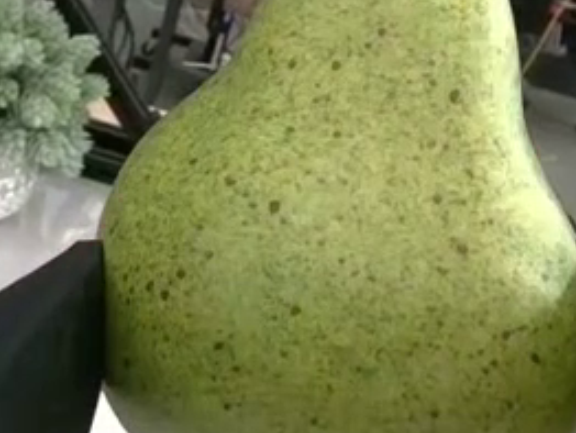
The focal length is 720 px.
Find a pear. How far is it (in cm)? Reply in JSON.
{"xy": [348, 216], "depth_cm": 8.7}
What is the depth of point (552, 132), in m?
4.152
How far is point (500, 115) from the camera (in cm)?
9.3
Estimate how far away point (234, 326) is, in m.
0.086
